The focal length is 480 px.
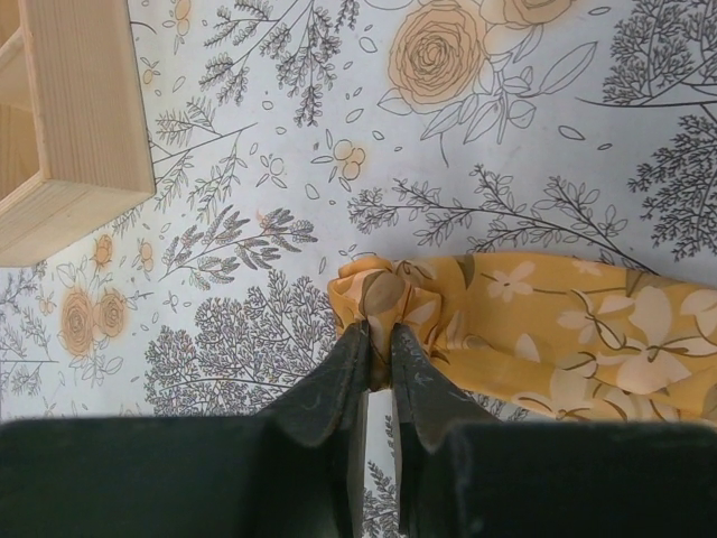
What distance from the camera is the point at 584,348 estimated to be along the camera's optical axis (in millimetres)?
136

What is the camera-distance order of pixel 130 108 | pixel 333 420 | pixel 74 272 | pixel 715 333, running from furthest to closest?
pixel 74 272, pixel 130 108, pixel 715 333, pixel 333 420

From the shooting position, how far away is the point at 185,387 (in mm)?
257

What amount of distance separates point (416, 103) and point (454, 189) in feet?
0.121

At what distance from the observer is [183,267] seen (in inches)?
10.17

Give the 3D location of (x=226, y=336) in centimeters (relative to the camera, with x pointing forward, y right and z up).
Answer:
(23.8, -6.4, -3.3)

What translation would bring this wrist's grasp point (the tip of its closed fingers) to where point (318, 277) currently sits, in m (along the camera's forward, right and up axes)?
(0.057, -0.023, 0.017)

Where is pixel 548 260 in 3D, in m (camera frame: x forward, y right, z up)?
(0.144, 0.058, 0.003)

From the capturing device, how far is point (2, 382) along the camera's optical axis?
38.8 centimetres

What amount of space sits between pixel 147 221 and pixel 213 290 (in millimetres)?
68

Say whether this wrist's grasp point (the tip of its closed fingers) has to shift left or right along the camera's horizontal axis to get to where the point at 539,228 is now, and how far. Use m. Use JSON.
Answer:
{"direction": "right", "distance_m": 0.052}

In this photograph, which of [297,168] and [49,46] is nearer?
[297,168]

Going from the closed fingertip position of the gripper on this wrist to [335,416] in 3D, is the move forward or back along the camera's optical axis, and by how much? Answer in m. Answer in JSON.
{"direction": "back", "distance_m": 0.071}

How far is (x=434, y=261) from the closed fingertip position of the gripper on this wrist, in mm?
33

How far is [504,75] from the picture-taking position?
0.160m

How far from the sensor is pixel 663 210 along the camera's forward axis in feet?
0.436

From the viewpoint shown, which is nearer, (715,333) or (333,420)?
(333,420)

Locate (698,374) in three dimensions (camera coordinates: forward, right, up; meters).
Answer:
(0.120, 0.090, -0.028)

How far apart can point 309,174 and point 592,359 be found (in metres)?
0.133

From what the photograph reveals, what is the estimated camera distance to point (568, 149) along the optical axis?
0.148 meters

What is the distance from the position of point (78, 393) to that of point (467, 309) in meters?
0.280

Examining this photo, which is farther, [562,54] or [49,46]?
[49,46]

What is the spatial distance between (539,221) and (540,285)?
23 millimetres

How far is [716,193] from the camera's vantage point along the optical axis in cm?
12.6

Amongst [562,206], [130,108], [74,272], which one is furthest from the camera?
[74,272]

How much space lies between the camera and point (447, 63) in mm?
172

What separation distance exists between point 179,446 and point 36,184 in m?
0.248
